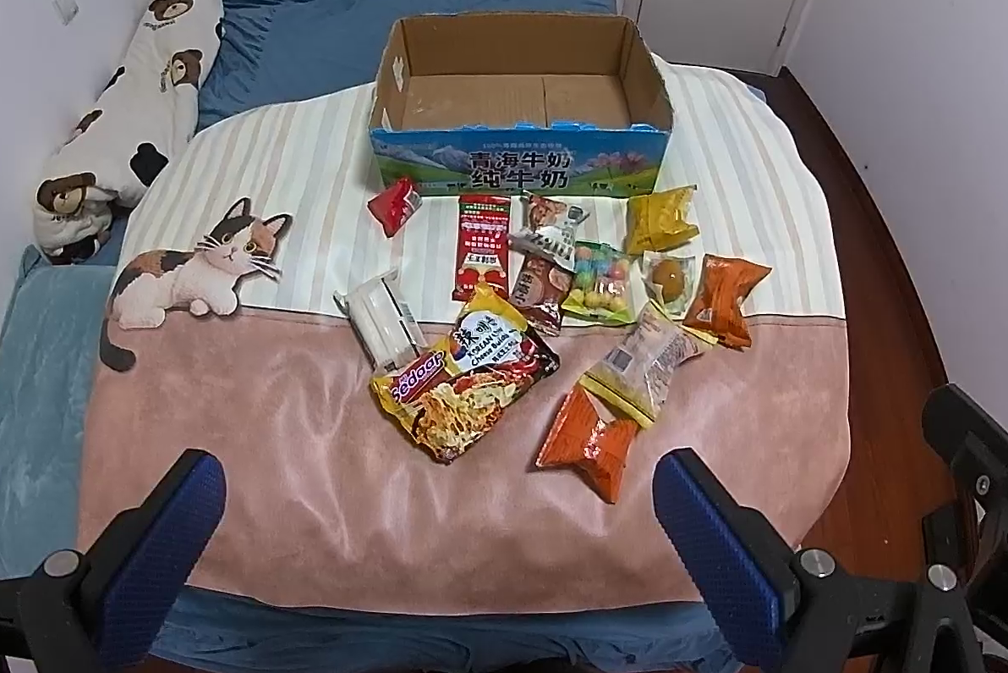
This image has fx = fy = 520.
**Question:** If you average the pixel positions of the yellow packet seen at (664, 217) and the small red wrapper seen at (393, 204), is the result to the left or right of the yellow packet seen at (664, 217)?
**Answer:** left

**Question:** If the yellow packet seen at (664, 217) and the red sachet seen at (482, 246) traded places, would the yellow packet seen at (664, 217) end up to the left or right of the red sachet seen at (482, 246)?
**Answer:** left

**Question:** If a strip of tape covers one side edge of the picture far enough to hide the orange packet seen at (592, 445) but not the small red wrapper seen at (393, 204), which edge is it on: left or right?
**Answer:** right

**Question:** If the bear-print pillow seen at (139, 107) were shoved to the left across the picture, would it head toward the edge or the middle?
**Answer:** the edge

